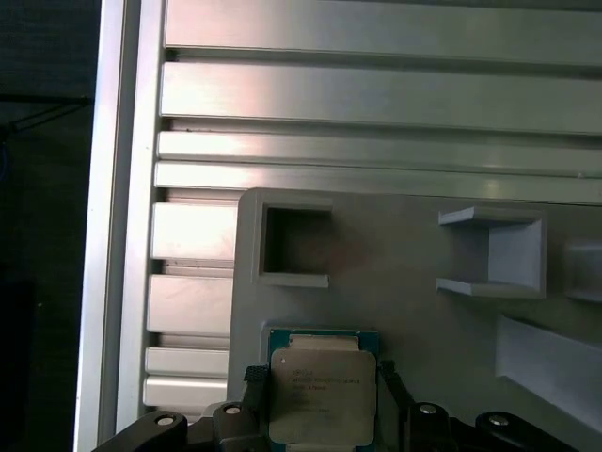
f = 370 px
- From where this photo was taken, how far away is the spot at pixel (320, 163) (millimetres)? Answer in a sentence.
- The distance between the lens and the spot at pixel (320, 163) is 209 millimetres.
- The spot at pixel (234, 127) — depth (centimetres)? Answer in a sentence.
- The z-distance from the camera to the spot at pixel (234, 127) is 21.1 centimetres.
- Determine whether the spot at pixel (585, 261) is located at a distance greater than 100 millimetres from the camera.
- yes
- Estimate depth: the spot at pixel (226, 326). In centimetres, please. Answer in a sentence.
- The camera sees the spot at pixel (226, 326) at a depth of 20.5 centimetres.
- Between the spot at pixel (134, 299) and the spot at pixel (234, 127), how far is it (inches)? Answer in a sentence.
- A straight line from the spot at pixel (234, 127) to the spot at pixel (134, 299) would be 4.4 inches long.
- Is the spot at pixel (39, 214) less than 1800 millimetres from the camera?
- yes
